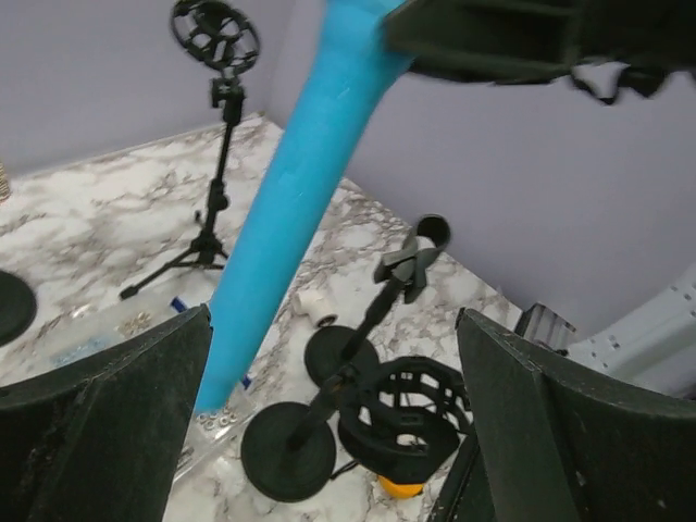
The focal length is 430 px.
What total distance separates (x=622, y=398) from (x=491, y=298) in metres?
0.79

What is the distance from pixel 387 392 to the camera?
32.9cm

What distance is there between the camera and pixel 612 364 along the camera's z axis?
19.19 inches

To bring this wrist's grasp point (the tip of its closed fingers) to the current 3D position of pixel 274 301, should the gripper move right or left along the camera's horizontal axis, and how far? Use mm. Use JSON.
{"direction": "left", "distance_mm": 30}

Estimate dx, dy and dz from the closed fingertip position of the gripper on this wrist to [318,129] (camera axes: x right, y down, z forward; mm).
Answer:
(-8, -77, 34)

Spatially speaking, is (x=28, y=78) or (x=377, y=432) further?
(x=28, y=78)

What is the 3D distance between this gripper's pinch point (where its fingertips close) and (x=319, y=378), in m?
0.43

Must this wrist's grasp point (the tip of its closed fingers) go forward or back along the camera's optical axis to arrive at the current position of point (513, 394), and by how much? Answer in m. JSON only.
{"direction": "back", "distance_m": 0.050}

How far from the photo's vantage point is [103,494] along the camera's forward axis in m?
0.09

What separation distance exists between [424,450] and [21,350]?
0.43m

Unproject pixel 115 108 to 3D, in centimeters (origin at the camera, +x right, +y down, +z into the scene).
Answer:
(-37.5, -25.2, 67.3)

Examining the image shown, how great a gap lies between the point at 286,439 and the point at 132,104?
58.4cm

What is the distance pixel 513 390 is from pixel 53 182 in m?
0.72

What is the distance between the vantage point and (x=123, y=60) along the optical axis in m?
0.63

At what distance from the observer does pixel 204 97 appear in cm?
81.9

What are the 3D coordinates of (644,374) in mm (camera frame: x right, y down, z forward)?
(338, 125, 486)

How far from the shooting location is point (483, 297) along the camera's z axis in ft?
2.70

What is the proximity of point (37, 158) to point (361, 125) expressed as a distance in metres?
0.64

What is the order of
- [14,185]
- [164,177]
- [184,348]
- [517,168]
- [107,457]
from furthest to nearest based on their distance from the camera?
1. [517,168]
2. [164,177]
3. [14,185]
4. [184,348]
5. [107,457]

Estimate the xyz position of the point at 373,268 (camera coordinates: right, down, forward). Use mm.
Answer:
(40, 3, 758)

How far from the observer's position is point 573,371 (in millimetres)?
90

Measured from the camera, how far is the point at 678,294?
0.45 meters

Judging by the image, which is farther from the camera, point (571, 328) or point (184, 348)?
point (571, 328)

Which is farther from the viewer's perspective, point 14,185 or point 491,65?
point 14,185

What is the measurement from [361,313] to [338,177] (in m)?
0.49

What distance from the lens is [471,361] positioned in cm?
13.4

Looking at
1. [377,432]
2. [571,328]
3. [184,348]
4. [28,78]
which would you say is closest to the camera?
[184,348]
